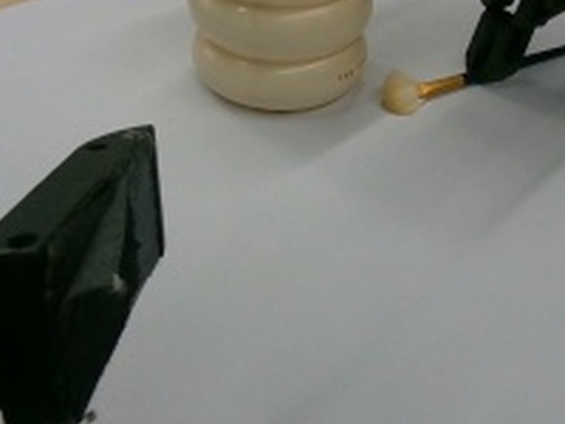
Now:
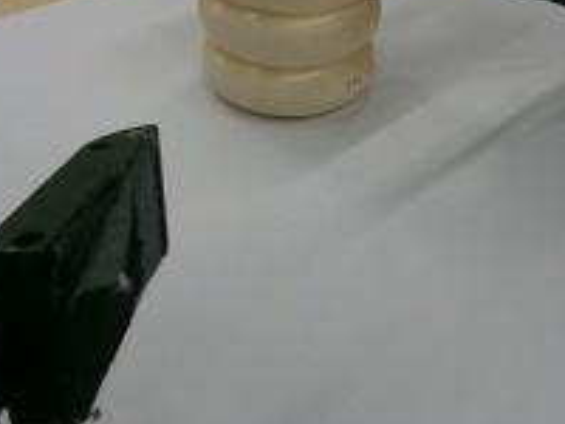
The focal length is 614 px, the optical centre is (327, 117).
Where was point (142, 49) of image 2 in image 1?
[133, 43]
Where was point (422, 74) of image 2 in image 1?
[414, 67]
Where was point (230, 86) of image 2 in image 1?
[221, 80]
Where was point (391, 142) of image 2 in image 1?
[383, 136]
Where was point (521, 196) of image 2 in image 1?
[513, 189]
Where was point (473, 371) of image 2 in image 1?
[465, 365]
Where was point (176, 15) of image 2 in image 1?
[167, 9]
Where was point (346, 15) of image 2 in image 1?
[337, 8]
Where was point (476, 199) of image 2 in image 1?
[468, 192]
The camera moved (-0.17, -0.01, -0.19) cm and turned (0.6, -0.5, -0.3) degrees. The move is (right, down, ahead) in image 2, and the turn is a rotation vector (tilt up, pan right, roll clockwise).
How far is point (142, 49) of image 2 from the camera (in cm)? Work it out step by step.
Match in image 1: (133, 43)
Lens distortion: small
Corrected for the turn = (133, 43) rotated by (-0.6, 0.5, 0.3) degrees = (139, 49)
Shift in x = 139 - 142 = -3 px, too small to triangulate
Depth by eye ≈ 40.3 cm
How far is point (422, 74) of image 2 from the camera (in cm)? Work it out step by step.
Match in image 1: (414, 67)
Lens distortion: small
Corrected for the turn = (414, 67) rotated by (-0.6, 0.5, 0.3) degrees = (420, 74)
Shift in x = 420 - 422 = -2 px, too small to triangulate
Depth by eye ≈ 39.5 cm
